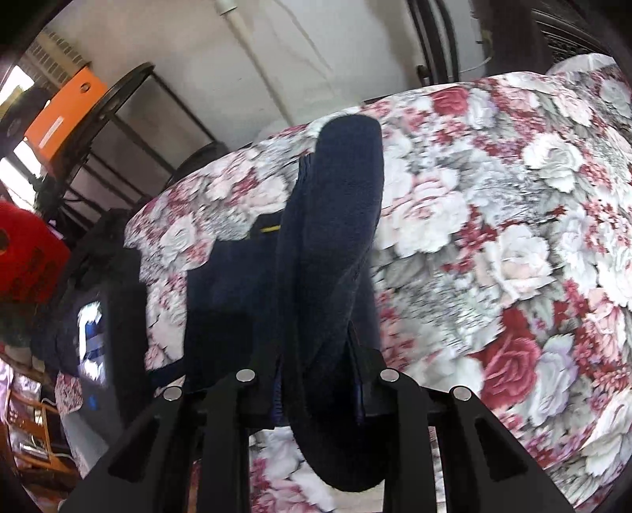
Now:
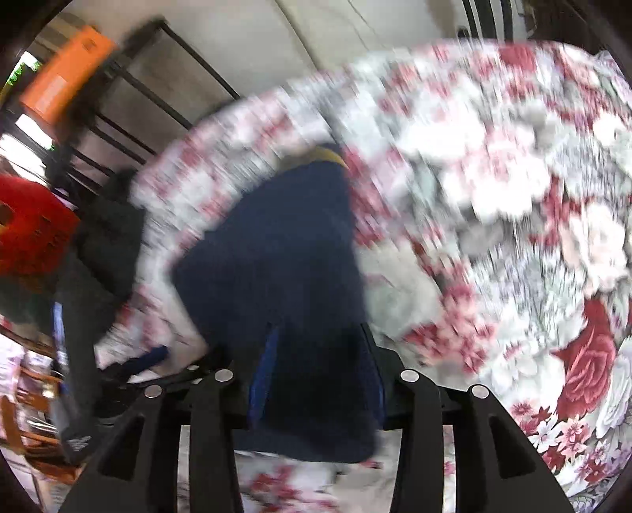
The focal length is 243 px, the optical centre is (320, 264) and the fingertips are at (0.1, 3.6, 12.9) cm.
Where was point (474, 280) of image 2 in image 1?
[395, 305]
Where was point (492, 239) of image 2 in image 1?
[411, 271]
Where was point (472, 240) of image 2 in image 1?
[393, 273]
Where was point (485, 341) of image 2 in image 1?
[406, 351]
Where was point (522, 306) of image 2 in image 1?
[438, 321]
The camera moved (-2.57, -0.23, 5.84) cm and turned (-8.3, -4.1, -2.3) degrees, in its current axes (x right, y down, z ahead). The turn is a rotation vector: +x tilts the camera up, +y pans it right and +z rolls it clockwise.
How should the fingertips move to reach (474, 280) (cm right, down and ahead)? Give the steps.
In image 1: (395, 305)
Lens distortion: too large to triangulate
Depth ~ 14.0 cm
Right of the camera ~ 10.4 cm
Down from the camera ~ 1.1 cm
Offset = (right, down, depth) - fingertips = (10.4, 1.1, 14.0) - (0.1, 3.6, 12.9) = (10.3, -2.5, 1.1) cm
Between the fingers? no
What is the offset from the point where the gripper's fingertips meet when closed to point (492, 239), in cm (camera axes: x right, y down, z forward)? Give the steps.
In image 1: (411, 271)
Lens distortion: too large to triangulate
Depth ~ 13.8 cm
Right of the camera ~ 12.1 cm
Down from the camera ~ -1.8 cm
Offset = (right, down, depth) - fingertips = (12.1, -1.8, 13.8) - (0.1, 3.6, 12.9) = (12.0, -5.4, 0.9) cm
Between the fingers? no
